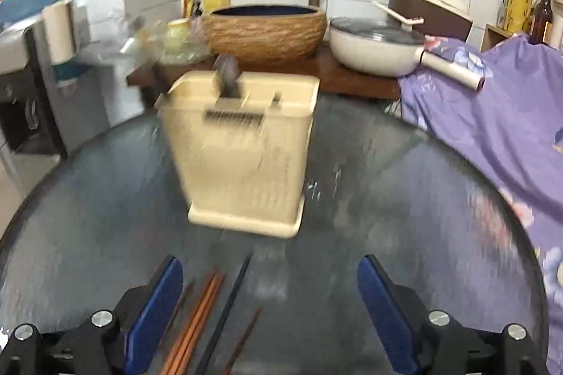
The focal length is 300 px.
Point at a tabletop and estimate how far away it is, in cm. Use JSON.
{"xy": [366, 206], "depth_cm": 37.1}
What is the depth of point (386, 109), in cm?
76.6
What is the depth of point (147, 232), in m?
0.340
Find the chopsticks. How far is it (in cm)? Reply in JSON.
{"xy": [182, 354], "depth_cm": 22.2}
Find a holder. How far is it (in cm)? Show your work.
Location: (243, 154)
Opposite edges: (164, 135), (308, 153)
Apparent size = √((308 − 164)² + (153 − 135)²) = 145 px
True size ≈ 14.2 cm
Distance = focal length × true size ÷ apparent size = 300 × 14.2 ÷ 145 = 29.4 cm
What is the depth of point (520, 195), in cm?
48.8
